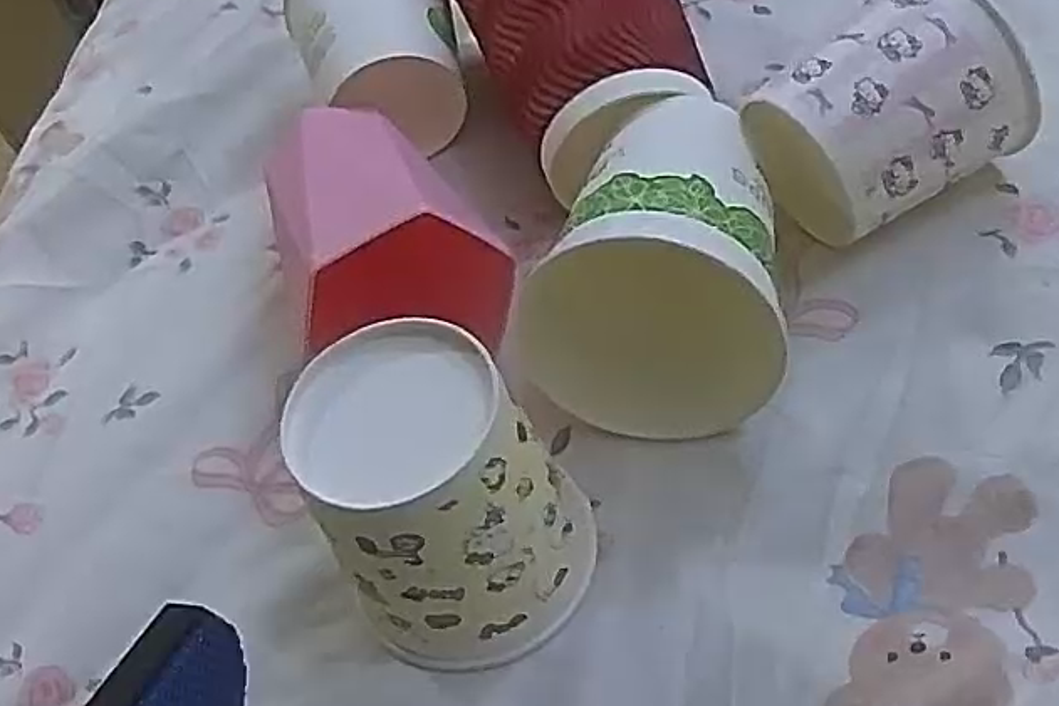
Is the pink-print cup at pixel (902, 128) positioned on the right or on the left of the pink faceted cup at pixel (390, 245), as seen in the image?
Answer: right
For reaching the pink faceted cup at pixel (390, 245), does the pink-print cup at pixel (902, 128) go up or down in the picture?
Answer: down
The green-banded paper cup at pixel (667, 279) is fixed in place; which horizontal direction should the white cup at pixel (373, 19) be shifted to reach it?
Answer: right
The pink-print cup at pixel (902, 128) is the target. Which way does the cream patterned cup at pixel (440, 505) have to move in the image to reach it, right or left?
Answer: right
relative to the camera, is the white cup at pixel (373, 19) farther or closer than the cream patterned cup at pixel (440, 505)?
Answer: farther
With fingers that open to 4 cm, is the pink-print cup at pixel (902, 128) narrow enough for the gripper to close around it?
Answer: no
Which vertical direction in the frame gets the pink-print cup at pixel (902, 128) over to the cream patterned cup at pixel (440, 505)?
Answer: down
The white cup at pixel (373, 19) won't move. To reach it, does the cream patterned cup at pixel (440, 505) go up or down in the image?
Answer: up
